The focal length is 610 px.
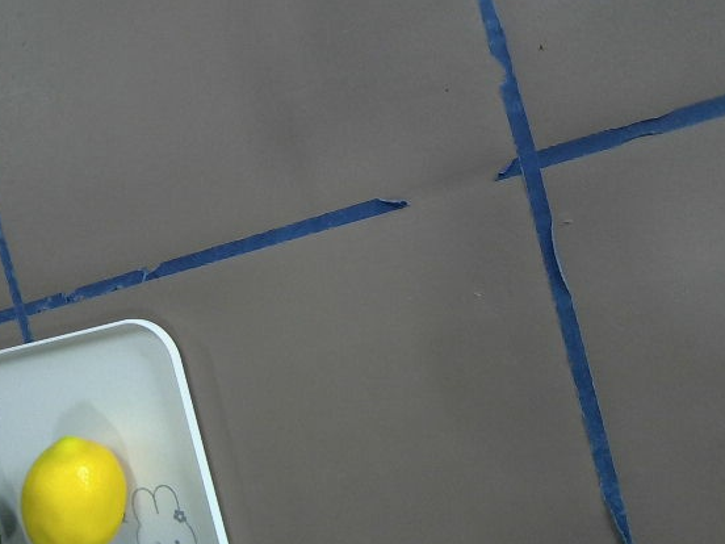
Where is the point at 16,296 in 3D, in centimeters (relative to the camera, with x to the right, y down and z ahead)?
(-26.9, 1.9, 48.2)

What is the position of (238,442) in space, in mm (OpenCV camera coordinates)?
(-85, 117, 422)

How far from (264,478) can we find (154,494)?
0.094 m

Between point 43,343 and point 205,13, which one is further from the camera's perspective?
point 43,343

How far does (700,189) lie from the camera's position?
0.306 meters

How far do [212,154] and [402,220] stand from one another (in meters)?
0.139

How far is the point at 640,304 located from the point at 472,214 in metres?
0.103

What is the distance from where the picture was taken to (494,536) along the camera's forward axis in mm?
366

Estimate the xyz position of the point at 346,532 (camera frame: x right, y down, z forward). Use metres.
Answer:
(-0.011, 0.170, 0.401)

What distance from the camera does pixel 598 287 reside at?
329 mm

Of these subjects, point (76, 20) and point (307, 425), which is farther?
point (76, 20)

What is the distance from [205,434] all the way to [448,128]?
266 millimetres

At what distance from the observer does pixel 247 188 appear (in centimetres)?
39.8

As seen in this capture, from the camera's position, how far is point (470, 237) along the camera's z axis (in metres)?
0.350

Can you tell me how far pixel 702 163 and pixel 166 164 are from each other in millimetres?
329

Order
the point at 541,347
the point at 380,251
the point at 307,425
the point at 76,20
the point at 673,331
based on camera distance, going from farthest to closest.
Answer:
the point at 76,20 → the point at 307,425 → the point at 380,251 → the point at 541,347 → the point at 673,331

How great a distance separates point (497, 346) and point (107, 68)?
32.5cm

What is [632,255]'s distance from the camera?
1.054 feet

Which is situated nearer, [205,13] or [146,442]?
[205,13]

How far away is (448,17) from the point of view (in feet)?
1.116

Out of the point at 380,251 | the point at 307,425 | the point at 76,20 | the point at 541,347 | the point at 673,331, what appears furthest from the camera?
the point at 76,20

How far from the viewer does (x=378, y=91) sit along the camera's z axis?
1.179ft

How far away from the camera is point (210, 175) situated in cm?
40.6
